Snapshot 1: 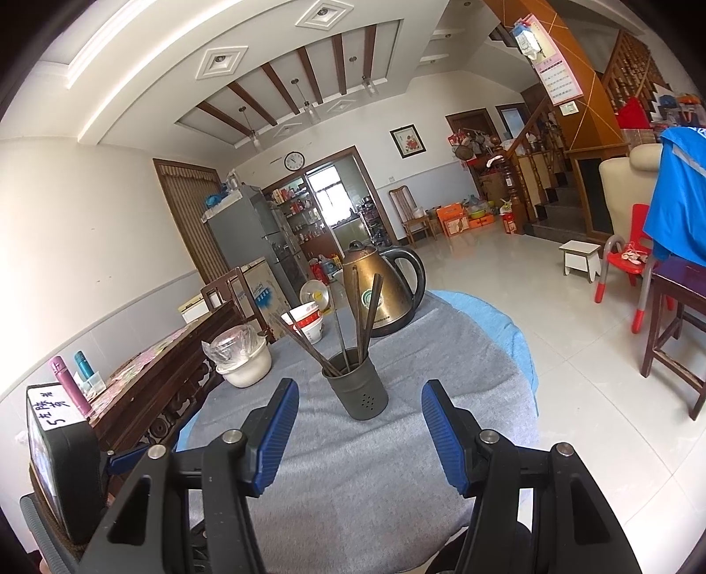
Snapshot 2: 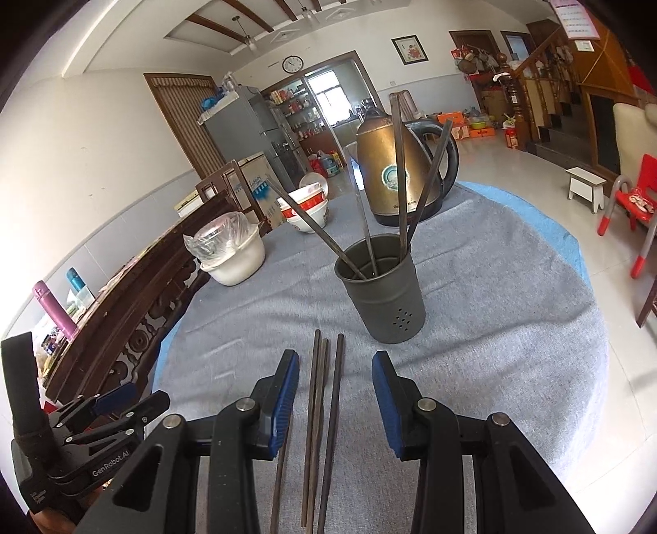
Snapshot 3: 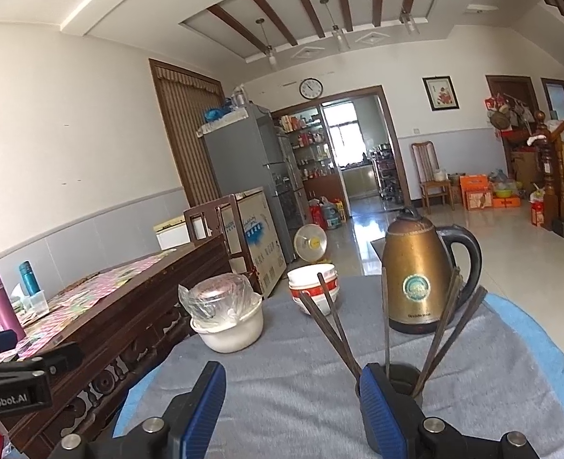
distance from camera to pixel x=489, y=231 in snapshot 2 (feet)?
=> 1.1
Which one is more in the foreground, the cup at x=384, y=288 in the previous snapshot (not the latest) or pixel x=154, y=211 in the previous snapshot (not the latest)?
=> cup at x=384, y=288 in the previous snapshot (not the latest)
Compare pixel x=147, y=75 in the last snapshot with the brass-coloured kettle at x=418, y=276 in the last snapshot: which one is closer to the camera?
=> brass-coloured kettle at x=418, y=276 in the last snapshot
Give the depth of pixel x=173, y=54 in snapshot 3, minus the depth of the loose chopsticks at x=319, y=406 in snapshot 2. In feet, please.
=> 8.3
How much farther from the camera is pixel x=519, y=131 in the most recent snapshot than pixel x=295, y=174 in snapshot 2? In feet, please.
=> 1.5
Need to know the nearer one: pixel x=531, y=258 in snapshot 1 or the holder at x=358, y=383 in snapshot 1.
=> holder at x=358, y=383 in snapshot 1
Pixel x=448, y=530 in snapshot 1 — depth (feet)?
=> 0.7
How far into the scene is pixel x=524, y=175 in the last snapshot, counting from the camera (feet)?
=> 11.0
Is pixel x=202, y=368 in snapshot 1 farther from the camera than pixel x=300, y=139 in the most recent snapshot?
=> No.
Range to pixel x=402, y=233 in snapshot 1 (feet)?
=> 15.2
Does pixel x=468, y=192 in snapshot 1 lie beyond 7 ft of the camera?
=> Yes.
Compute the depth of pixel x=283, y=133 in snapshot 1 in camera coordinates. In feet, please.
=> 12.2
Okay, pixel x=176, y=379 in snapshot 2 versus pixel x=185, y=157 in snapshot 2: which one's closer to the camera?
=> pixel x=176, y=379 in snapshot 2
